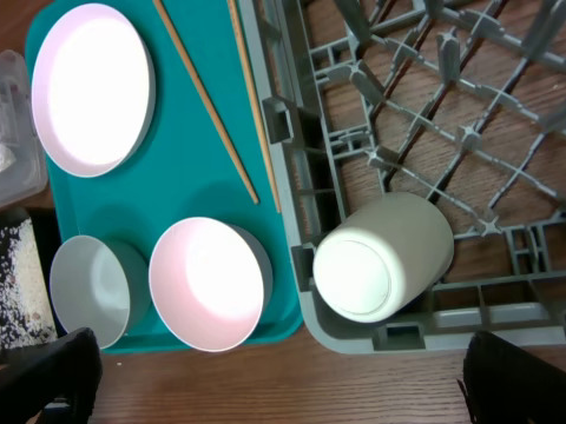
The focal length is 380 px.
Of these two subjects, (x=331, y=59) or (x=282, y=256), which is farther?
(x=282, y=256)

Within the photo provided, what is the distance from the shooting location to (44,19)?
0.448 metres

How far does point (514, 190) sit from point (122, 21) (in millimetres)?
393

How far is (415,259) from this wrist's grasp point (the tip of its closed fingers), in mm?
140

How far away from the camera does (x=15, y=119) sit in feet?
1.498

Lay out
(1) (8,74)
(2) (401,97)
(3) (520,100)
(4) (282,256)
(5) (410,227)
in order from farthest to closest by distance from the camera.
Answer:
(1) (8,74) > (4) (282,256) > (2) (401,97) > (3) (520,100) > (5) (410,227)

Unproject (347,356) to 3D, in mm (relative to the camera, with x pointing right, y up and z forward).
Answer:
(57, -127, 338)

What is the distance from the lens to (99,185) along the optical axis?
44.5 centimetres

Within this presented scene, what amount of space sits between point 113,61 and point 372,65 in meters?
0.281

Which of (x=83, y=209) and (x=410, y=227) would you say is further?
(x=83, y=209)

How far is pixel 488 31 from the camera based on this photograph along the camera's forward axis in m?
0.260

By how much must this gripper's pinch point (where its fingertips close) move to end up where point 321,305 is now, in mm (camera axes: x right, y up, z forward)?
(25, -24, 146)

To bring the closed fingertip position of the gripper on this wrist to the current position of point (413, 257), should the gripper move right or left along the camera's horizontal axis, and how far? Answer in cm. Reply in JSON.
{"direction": "right", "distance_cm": 7.3}

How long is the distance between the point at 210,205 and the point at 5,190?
10.38 inches

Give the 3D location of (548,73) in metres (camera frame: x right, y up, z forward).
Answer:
(0.183, 0.095, 0.261)

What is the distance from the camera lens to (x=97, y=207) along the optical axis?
44.9 cm

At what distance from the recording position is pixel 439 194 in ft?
0.960

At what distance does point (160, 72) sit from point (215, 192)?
14.2 centimetres

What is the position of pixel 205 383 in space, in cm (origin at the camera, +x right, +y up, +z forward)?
(-8.2, -18.2, 40.6)

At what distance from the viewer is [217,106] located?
372 millimetres

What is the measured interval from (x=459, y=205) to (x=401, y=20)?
145 mm

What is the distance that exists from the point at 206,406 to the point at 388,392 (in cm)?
19.7

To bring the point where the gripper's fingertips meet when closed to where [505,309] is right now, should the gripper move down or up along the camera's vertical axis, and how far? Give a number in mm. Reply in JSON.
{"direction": "down", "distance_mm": 23}

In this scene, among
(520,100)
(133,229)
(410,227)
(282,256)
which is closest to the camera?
(410,227)

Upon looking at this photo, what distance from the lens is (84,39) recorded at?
0.424 metres

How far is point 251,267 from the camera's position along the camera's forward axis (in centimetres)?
36.0

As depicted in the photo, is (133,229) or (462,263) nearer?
(462,263)
